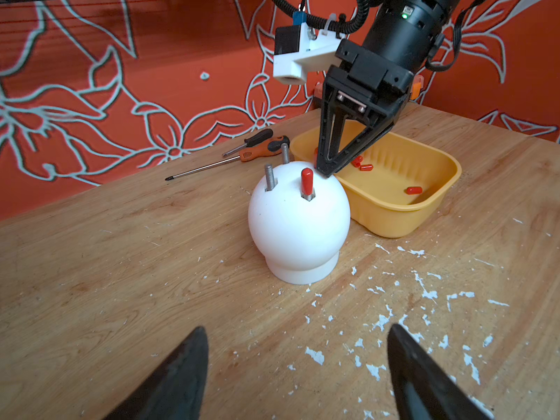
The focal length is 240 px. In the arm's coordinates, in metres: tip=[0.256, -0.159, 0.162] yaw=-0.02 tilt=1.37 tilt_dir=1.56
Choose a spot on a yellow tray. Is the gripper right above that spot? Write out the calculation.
Yellow tray: pixel (408, 163)
Going straight down, the gripper lands: below the image
Offset right in the image ~ 0.191 m
Offset up in the image ~ 0.315 m
Image right, in the arm's axes = (cos(yaw), sin(yaw)) = (cos(-0.02), sin(-0.02)) = (1.000, -0.020)
Image up, in the arm's axes = (-sin(yaw), cos(yaw)) = (0.020, 1.000)
Move = offset right * image right + offset up * image up = 0.191 * (1.000, -0.020) + 0.315 * (0.020, 1.000) = (0.197, 0.311) m
Goal = tip + move = (0.256, -0.159) + (0.197, 0.311) = (0.453, 0.152) m
Distance to move = sqrt(0.197**2 + 0.311**2) = 0.368 m
Lined up (within 0.02 m)? 0.368 >= 0.02, so no
